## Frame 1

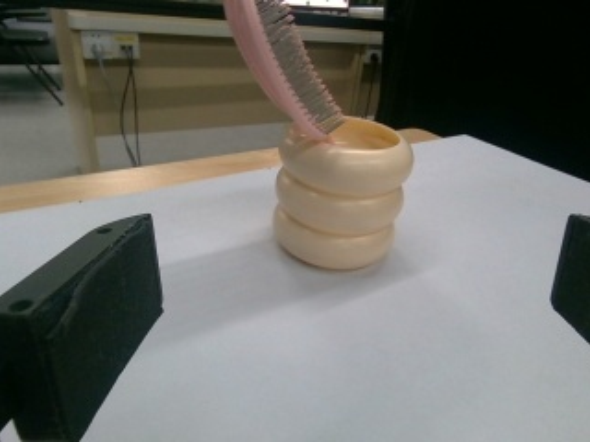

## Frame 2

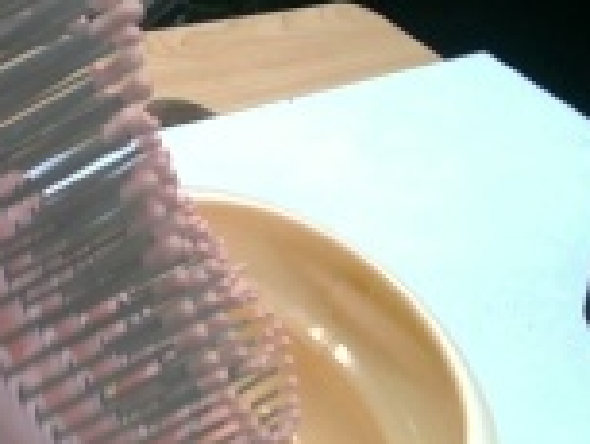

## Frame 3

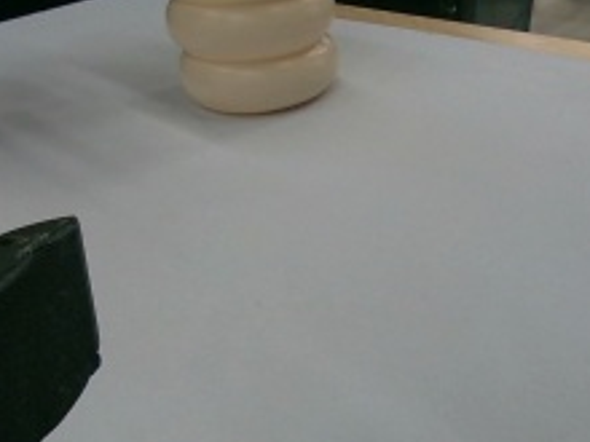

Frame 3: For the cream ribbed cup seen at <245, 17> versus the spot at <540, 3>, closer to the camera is the cream ribbed cup seen at <245, 17>.
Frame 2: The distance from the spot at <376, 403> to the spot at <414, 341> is 1.7 cm.
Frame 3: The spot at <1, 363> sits 7.0 cm from the camera.
